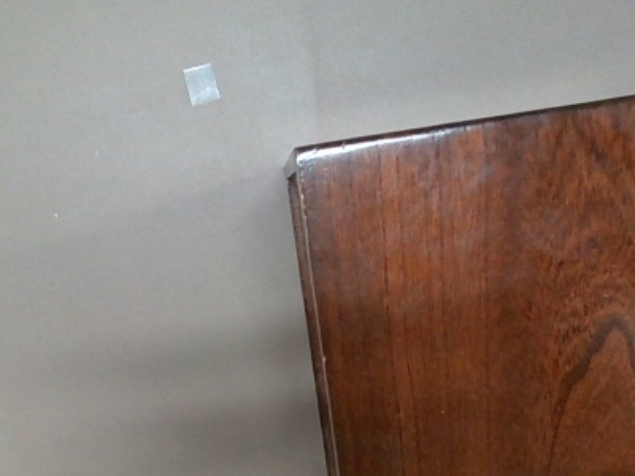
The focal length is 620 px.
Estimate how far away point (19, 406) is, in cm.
55.5
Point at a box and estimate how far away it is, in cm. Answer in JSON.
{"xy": [526, 378], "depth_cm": 33.1}
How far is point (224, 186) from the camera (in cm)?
51.6
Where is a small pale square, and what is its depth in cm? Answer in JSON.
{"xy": [200, 84], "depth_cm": 50.0}
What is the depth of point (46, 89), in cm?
50.3
